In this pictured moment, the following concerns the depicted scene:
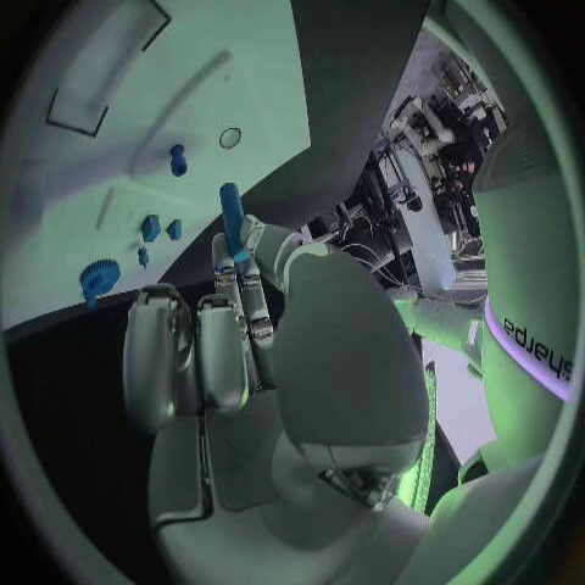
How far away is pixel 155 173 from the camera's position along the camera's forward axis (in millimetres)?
107

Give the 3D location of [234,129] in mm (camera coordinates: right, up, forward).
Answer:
(-52, 123, 124)

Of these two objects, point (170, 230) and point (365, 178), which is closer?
point (170, 230)

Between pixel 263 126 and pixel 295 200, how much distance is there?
24.9 centimetres

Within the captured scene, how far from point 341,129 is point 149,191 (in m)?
0.27

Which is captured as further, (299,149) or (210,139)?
(299,149)

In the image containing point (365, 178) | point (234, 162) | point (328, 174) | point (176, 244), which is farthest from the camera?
point (365, 178)

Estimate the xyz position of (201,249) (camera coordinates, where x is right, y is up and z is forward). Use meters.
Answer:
(-0.187, 0.072, 0.322)

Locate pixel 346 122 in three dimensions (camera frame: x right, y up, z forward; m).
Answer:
(0.088, 0.204, 0.190)

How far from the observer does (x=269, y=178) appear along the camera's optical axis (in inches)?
9.52

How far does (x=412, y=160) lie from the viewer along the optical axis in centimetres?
192.3

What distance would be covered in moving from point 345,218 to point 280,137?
119.5cm

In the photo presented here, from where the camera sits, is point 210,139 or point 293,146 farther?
point 293,146

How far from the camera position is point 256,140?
0.15 metres

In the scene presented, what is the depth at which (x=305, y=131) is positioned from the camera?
17.8 centimetres

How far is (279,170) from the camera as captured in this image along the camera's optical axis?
235mm

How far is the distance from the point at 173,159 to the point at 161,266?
22.6cm

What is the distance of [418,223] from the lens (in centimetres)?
221.1

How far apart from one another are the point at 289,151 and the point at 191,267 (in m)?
0.32

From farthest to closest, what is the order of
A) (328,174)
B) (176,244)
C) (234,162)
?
(328,174) > (176,244) > (234,162)

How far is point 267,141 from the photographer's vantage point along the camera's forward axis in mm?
165

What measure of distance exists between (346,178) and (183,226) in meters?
0.41

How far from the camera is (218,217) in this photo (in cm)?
25.7
